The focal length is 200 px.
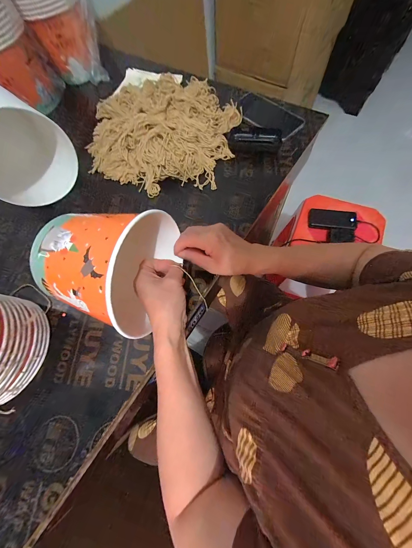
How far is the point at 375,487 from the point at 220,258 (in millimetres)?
242

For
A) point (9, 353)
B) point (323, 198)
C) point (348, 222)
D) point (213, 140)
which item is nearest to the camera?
point (9, 353)

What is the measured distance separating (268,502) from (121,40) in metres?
0.980

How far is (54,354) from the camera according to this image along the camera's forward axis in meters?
0.327

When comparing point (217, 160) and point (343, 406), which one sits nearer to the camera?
point (343, 406)

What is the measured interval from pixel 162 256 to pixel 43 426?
0.299 metres

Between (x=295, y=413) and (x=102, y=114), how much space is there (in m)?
0.703

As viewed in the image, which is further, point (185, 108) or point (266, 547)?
point (185, 108)

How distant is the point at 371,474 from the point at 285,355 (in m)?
0.122

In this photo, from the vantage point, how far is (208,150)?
431 millimetres

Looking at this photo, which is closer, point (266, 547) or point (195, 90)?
point (266, 547)

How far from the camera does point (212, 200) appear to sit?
0.410m

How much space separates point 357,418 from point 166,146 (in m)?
0.473

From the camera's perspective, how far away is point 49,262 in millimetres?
234

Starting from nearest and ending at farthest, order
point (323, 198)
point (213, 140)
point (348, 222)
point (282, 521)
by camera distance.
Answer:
point (282, 521), point (213, 140), point (348, 222), point (323, 198)

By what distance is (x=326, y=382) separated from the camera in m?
0.178

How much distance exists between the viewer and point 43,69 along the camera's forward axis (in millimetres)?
486

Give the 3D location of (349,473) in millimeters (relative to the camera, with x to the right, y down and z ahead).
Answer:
(90, 126, 128)

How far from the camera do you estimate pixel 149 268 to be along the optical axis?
294 millimetres

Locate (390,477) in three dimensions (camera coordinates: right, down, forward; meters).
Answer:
(0.106, 0.116, 0.116)

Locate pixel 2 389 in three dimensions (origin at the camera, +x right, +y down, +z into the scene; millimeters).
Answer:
(-275, 156, 275)

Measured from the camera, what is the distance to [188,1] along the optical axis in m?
0.400

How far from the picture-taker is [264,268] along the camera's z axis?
31.5 cm
